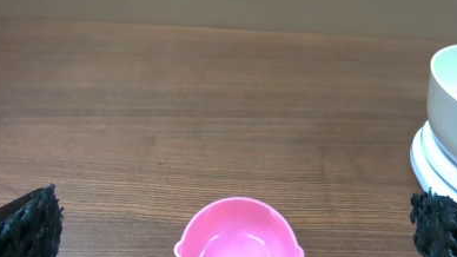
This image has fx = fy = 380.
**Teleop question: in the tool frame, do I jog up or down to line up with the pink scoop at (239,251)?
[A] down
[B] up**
A

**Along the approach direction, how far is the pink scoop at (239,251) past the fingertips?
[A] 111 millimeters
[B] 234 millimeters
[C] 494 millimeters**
A

